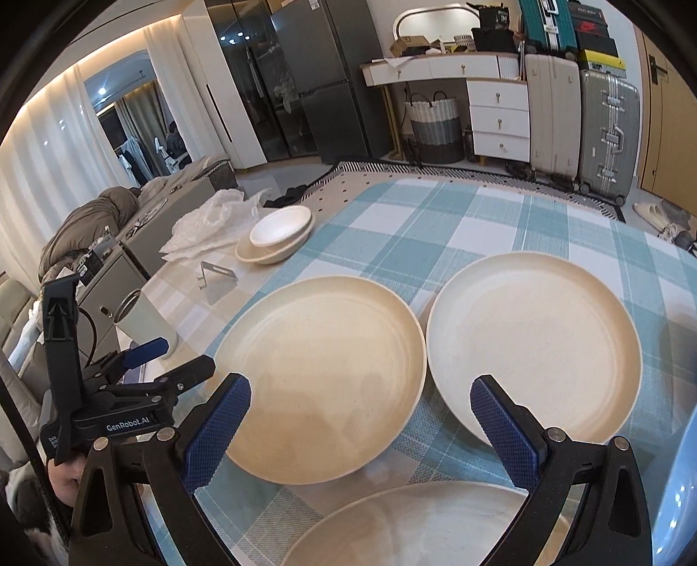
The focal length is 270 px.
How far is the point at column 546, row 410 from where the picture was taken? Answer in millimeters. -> Estimated at 155 millimeters.
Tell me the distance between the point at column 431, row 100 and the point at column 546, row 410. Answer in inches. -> Close to 86.8 inches.
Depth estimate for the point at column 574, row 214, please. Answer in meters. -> Its depth is about 0.312 meters.
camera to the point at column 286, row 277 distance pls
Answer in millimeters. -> Close to 381 millimeters.
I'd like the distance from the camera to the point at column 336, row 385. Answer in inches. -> About 9.0 inches from the camera.
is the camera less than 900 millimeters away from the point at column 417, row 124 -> Nope
